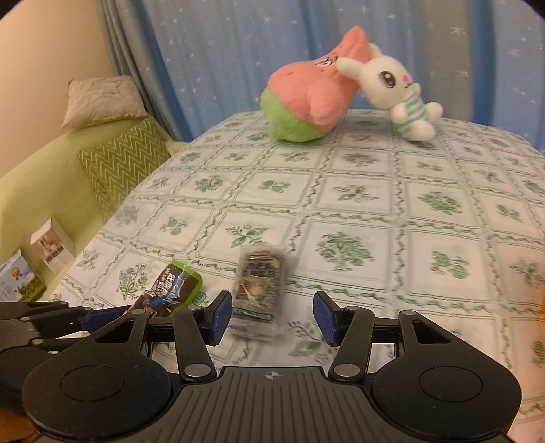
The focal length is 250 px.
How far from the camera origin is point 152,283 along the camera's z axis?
0.231 m

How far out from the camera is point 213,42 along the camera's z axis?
2.368ft

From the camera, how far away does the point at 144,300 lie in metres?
0.186

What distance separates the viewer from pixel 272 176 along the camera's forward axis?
32.8 centimetres

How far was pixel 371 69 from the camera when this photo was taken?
0.300 metres

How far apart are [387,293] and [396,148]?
0.260 meters

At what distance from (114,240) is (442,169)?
0.451m

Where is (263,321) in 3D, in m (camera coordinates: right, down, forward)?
(-0.005, 0.057, 0.165)

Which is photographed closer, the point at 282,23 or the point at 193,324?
the point at 193,324

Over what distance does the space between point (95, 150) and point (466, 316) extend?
47.70 inches

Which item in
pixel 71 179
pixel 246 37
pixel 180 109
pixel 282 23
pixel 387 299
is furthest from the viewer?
pixel 180 109

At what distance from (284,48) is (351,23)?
0.234 m

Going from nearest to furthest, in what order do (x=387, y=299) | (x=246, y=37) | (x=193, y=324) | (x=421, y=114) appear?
(x=193, y=324) → (x=387, y=299) → (x=421, y=114) → (x=246, y=37)

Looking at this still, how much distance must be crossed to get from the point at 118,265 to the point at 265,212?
0.596 feet

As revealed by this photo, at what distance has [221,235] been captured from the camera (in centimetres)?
26.4

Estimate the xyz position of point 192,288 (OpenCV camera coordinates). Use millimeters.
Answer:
(-66, 44, 206)

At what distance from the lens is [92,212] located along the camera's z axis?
0.958m

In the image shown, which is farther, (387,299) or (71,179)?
(71,179)

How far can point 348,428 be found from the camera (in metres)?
0.038

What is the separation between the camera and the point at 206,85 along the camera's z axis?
2.968 ft

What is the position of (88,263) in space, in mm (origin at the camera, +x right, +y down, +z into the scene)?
(-238, 36, 269)

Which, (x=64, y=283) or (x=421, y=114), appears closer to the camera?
(x=64, y=283)

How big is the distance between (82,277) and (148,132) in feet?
3.142
